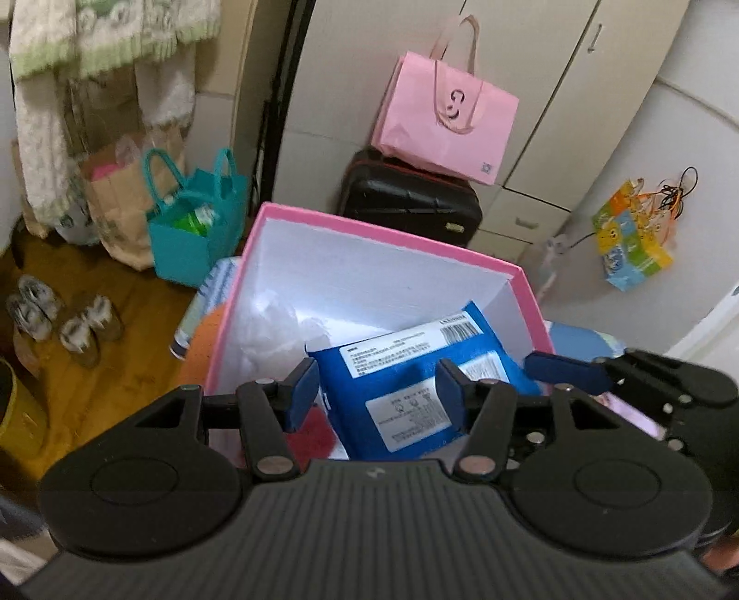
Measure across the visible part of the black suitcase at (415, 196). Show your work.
Actual size ≈ 36.2 cm
Edges: (343, 178), (482, 214)
Size in the image = √((482 - 343)² + (214 - 178)²) = 144 px
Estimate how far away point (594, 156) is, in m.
0.938
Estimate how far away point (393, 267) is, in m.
0.259
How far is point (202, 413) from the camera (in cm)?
8.4
